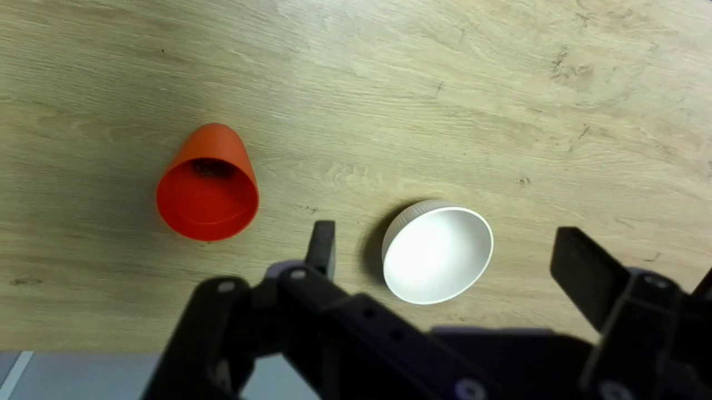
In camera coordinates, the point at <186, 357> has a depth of 0.084 meters.
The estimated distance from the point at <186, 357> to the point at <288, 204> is 0.422 meters.
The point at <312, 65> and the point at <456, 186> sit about 0.249 meters from each other.
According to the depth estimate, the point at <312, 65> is 0.436 meters from the camera.
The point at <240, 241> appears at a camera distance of 0.508 meters.
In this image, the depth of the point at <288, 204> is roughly 0.503 meters.
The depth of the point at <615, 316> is 0.094 meters.
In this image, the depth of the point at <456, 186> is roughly 0.550 meters.
